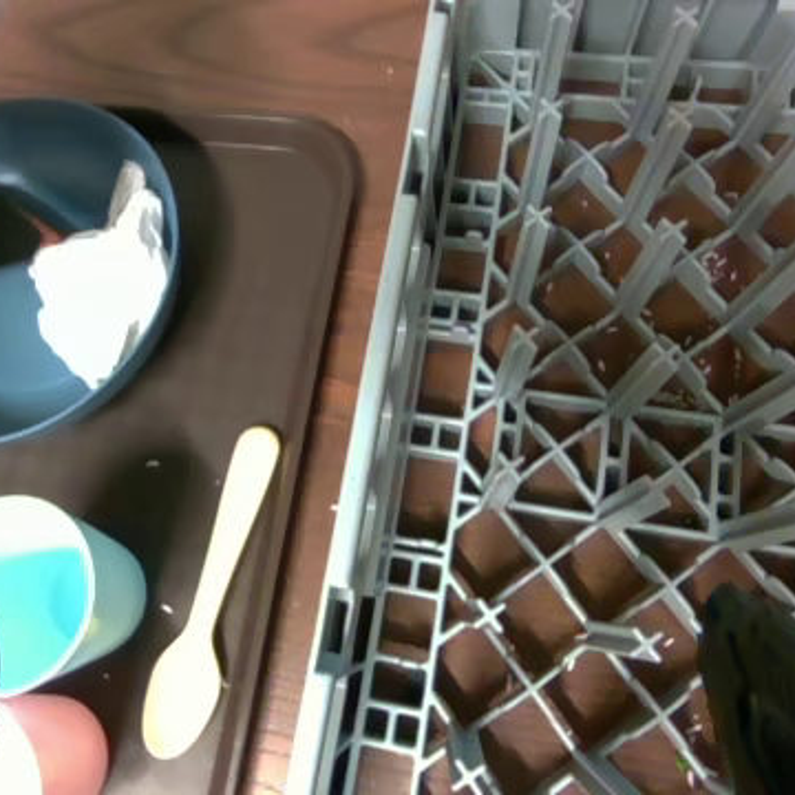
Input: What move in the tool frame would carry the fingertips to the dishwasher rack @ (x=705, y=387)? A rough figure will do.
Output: 17 centimeters to the right / 7 centimeters down / 24 centimeters forward
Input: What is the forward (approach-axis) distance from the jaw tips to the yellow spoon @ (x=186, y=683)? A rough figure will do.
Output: around 18 centimeters
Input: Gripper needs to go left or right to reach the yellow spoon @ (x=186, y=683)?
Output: left
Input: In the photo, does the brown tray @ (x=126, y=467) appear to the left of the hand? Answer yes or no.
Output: yes
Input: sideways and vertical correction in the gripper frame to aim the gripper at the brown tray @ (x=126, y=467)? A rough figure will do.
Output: 11 centimeters to the left / 12 centimeters down
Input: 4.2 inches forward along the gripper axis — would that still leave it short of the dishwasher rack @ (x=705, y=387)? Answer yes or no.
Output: yes
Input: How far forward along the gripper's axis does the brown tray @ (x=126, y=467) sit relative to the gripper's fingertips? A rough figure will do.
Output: around 26 centimeters
